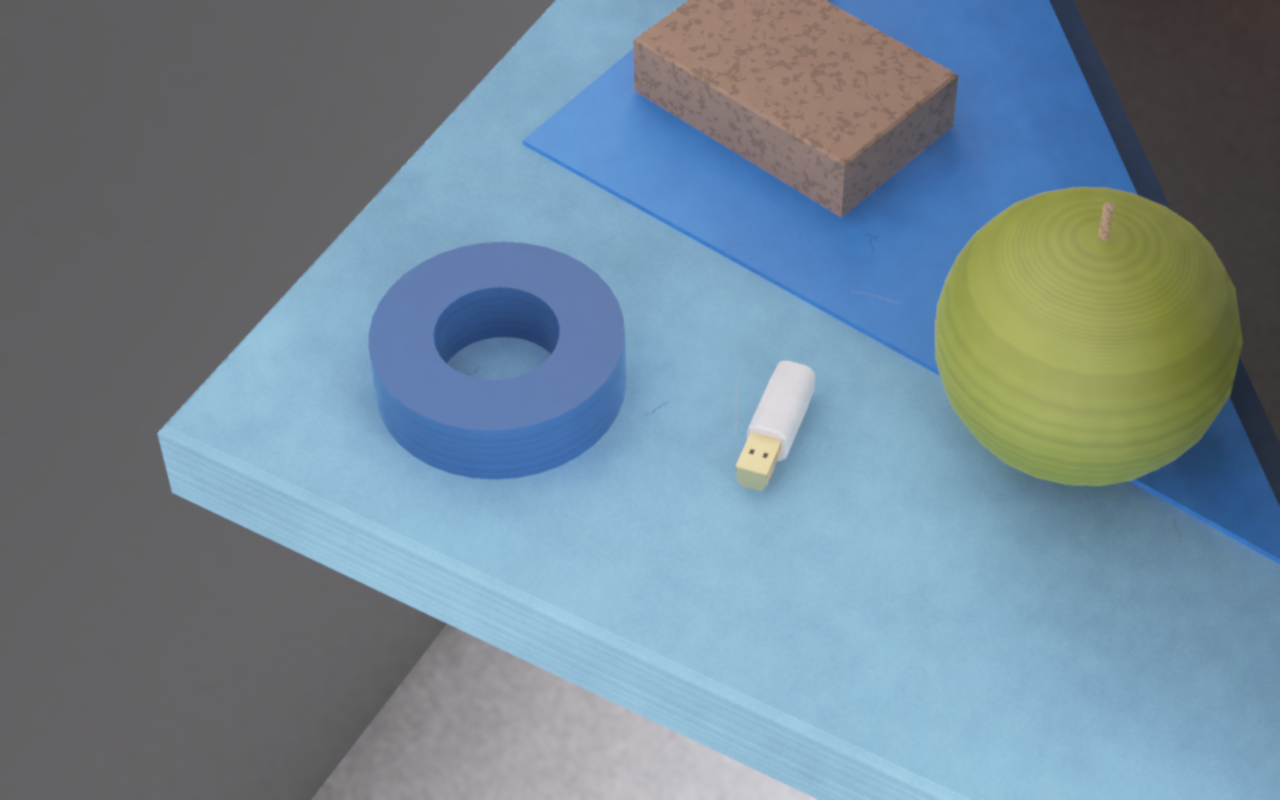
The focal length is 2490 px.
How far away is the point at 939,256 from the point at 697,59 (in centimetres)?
8.9

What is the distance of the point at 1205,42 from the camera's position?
702 mm

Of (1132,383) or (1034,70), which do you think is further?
(1034,70)

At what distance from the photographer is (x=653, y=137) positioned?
703mm

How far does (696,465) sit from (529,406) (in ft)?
0.149

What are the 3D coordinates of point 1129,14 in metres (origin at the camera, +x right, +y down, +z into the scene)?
(0.140, -0.110, 0.711)

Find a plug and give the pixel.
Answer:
(775,423)

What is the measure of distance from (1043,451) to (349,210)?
0.853 meters

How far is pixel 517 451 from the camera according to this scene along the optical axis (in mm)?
616

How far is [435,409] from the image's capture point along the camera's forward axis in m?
0.614

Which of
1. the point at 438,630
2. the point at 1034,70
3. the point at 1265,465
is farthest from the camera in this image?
the point at 438,630

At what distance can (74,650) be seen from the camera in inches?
51.39

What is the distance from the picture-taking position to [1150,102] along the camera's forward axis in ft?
2.251

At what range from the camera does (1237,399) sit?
0.630 m

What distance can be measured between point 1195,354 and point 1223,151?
0.117m

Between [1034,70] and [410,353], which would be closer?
[410,353]

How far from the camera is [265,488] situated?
0.629m

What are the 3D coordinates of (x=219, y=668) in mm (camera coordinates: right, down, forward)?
(-246, 157, 1460)
